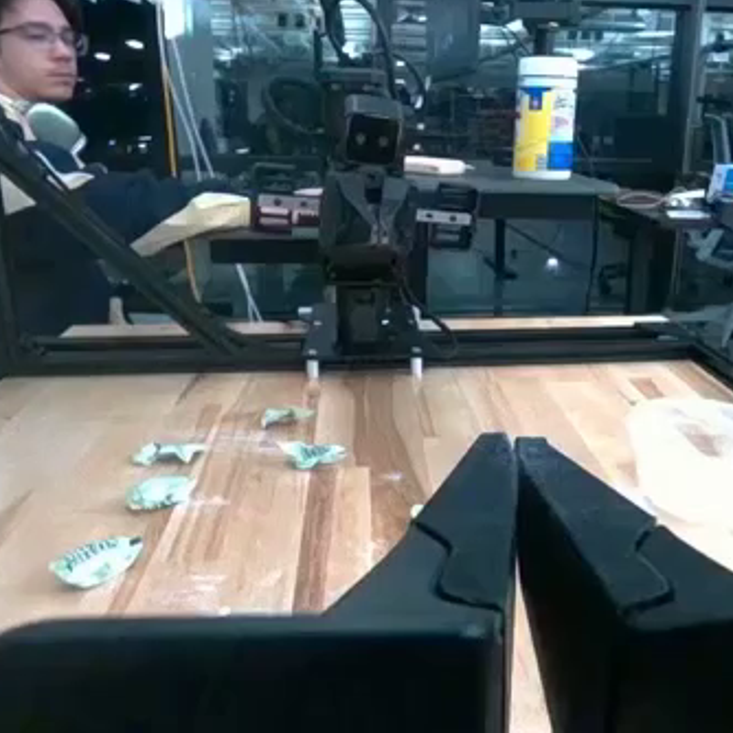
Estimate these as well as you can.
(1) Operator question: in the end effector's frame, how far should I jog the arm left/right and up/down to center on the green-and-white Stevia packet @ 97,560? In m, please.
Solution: left 0.223 m, then down 0.215 m
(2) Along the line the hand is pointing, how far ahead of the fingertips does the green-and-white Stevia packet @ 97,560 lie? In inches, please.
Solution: 9.9 in
